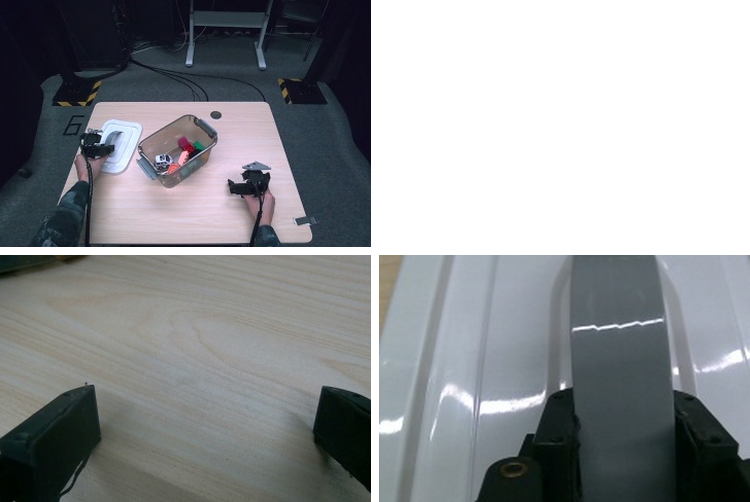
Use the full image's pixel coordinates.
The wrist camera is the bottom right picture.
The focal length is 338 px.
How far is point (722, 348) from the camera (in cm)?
14.4
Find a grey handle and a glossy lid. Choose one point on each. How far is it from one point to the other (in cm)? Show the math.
Grey handle: at (621, 361), depth ≈ 8.0 cm
Glossy lid: at (480, 332), depth ≈ 13.6 cm
Offset across the image ≈ 5.6 cm
Depth offset = 13.6 - 8.0 = 5.6 cm
Straight-line distance = √(offset across the image² + depth offset²) = √(5.6² + 5.6²) = 7.9 cm
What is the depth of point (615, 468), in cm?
8.3
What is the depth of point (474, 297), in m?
0.142
